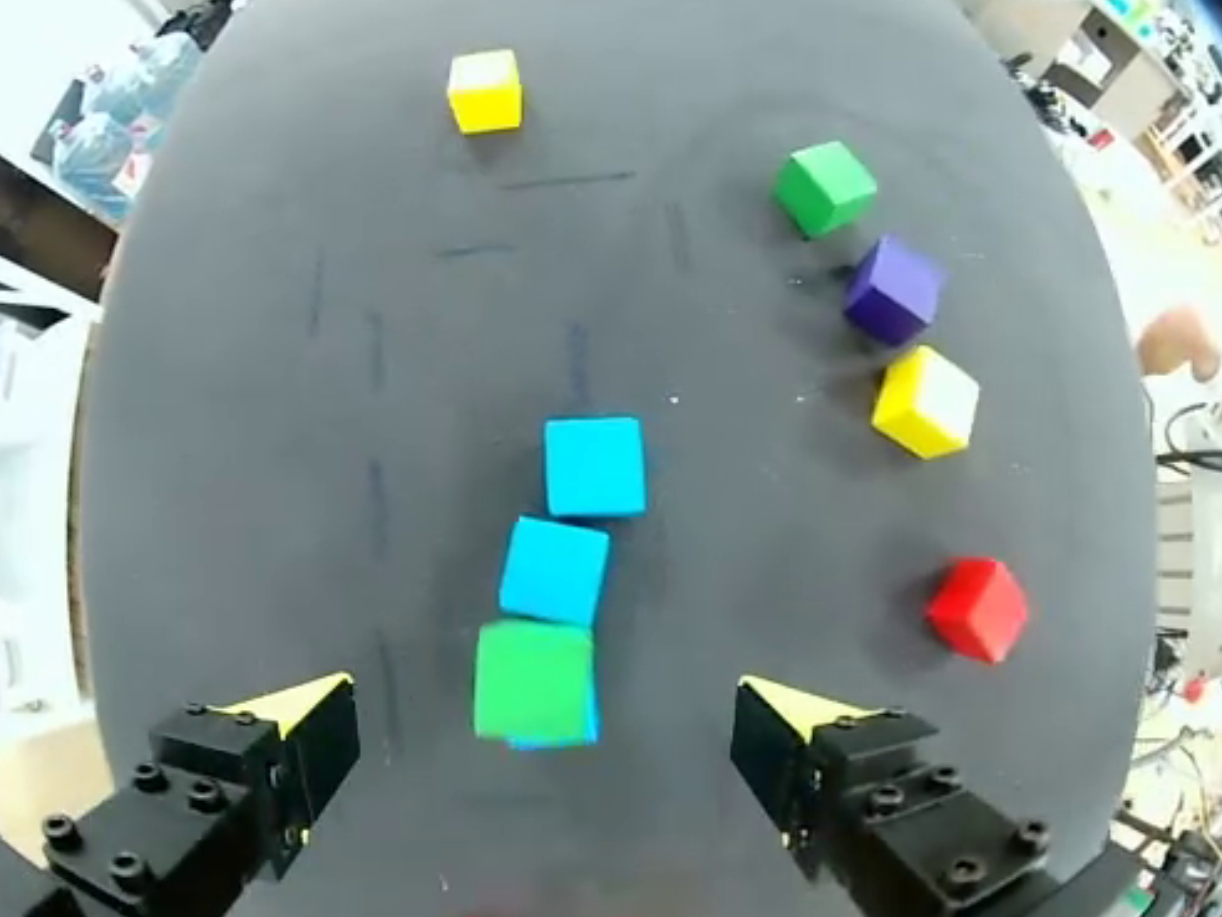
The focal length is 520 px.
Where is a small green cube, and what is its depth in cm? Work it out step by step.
Pixel: (537, 677)
Edge pixels: (475, 683), (592, 683)
Size in pixels = 592 - 475 = 117 px
Real size ≈ 3.1 cm
Distance = focal length * real size / size in pixels = 520 * 3.1 / 117 = 13.8 cm
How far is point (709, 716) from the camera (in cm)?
17.9
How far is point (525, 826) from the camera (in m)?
0.182
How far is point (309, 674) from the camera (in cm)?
19.7
